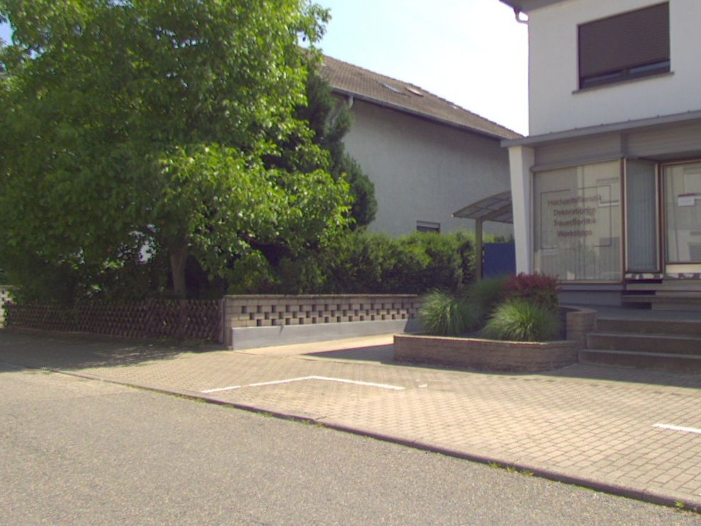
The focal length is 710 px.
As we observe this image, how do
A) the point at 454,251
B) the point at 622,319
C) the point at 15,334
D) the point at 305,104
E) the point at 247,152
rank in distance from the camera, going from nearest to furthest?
1. the point at 622,319
2. the point at 305,104
3. the point at 247,152
4. the point at 454,251
5. the point at 15,334

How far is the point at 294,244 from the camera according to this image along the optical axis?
15.8 meters

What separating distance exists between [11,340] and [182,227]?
24.5ft

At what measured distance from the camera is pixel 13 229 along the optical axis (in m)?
16.5

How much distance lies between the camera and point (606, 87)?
45.3 ft

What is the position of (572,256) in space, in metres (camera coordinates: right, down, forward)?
(4.33, -0.13, 13.56)

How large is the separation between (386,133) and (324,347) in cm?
932

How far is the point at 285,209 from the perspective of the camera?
15304 millimetres

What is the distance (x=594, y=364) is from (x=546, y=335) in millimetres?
756

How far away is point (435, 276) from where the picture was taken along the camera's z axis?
1843 cm

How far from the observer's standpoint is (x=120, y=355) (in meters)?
13.9

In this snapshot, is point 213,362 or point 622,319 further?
point 213,362

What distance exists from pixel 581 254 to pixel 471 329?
11.5ft

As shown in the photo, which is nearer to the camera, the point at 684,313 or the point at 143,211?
the point at 684,313

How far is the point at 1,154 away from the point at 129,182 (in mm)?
4768

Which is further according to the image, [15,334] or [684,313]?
[15,334]

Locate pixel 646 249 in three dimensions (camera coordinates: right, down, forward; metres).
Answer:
(5.56, -0.24, 12.94)

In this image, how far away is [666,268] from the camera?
12.9 m

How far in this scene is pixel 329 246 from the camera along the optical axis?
18286 mm

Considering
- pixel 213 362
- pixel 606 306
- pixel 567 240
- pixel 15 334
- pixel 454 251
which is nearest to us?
pixel 213 362

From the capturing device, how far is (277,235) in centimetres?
1563

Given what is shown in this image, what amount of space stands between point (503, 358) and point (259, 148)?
816 cm

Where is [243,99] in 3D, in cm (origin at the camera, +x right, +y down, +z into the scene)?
(-213, -320, 1435)
